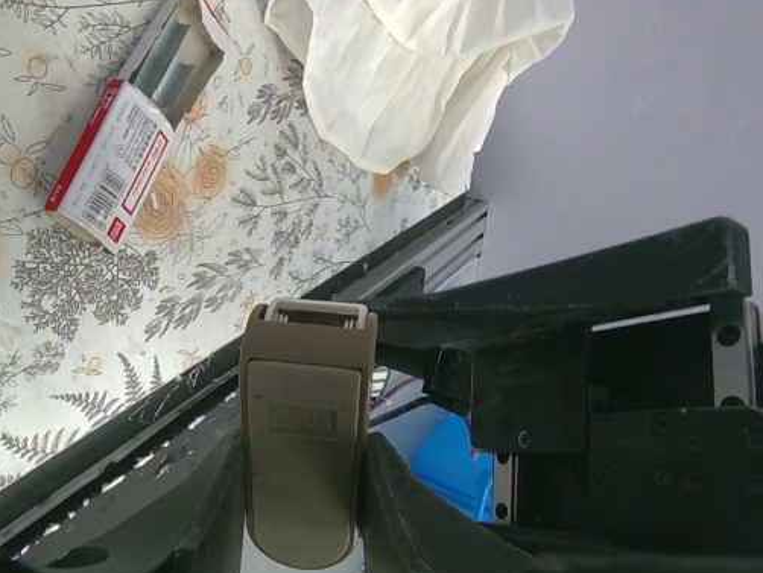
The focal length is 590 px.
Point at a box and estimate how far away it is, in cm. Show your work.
Location: (98, 195)
Opposite edges: (103, 93), (174, 132)
Size in the image = √((174 - 103)² + (132 - 93)²) = 81 px
Real size ≈ 3.6 cm
Distance from the camera = focal length × real size / size in the image = 590 × 3.6 / 81 = 26.2 cm
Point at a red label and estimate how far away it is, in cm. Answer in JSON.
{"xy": [67, 175], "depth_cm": 25.0}
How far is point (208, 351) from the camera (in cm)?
38.6
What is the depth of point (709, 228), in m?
0.15
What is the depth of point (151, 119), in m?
0.27
